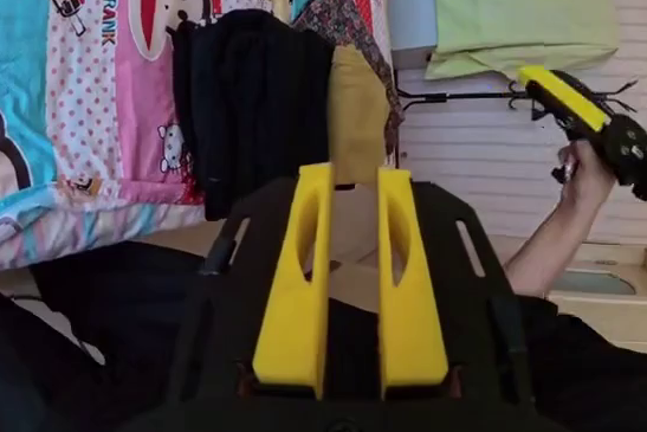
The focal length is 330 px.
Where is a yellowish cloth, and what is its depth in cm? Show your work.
Position in the image: (356, 100)
Edge pixels: (358, 50), (358, 182)
Size in the image = 182 - 50 = 132 px
Physical size ≈ 29.5 cm
Depth = focal length * physical size / size in the image = 330 * 29.5 / 132 = 73.8 cm
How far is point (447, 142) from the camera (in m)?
2.193
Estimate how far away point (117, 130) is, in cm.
40.4
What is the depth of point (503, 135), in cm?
205.3
